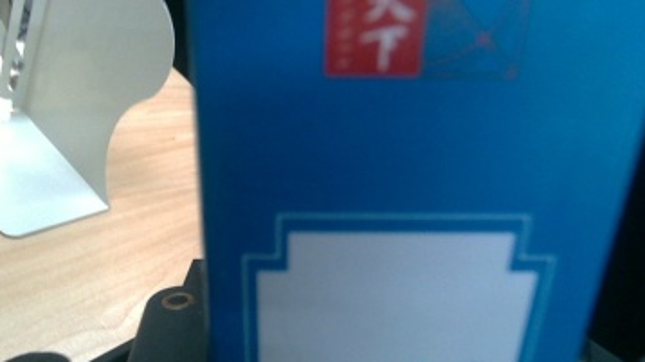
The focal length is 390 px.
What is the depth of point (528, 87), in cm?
4.3
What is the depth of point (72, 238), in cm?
29.5
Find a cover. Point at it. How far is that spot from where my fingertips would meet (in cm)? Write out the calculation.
Where the fingertips would meet: at (305, 238), depth ≈ 11.2 cm
Cover: at (409, 224), depth ≈ 4.8 cm
Forward = object depth - fingertip depth = 4.8 - 11.2 = -6.4 cm
Right of the fingertips ≈ 0.7 cm
Down from the fingertips ≈ -0.6 cm
Distance = √(forward² + right² + down²) = √((-6.4)² + 0.7² + (-0.6)²) = 6.5 cm
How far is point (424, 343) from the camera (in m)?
0.053
